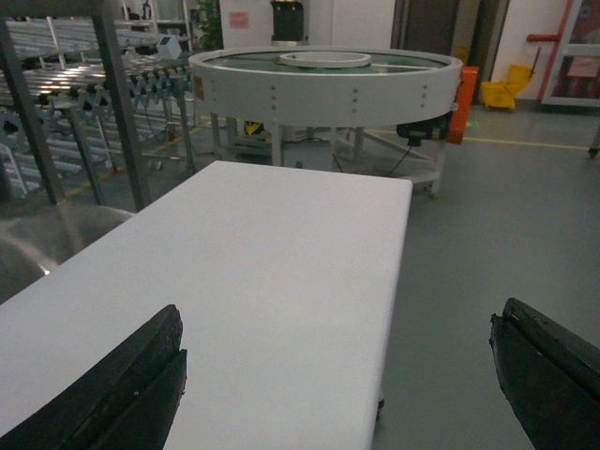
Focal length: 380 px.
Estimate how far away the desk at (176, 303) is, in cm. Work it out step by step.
Physical span ≈ 48.4 cm
Opposite edges: (23, 291), (390, 322)
Span in pixels = √((390 - 23)² + (322 - 291)²) = 368 px
Distance from the camera = focal length × physical span / span in pixels = 380 × 48.4 / 368 = 50.0 cm
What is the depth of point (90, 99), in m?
1.750
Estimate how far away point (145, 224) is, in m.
0.674
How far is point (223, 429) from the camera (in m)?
0.335
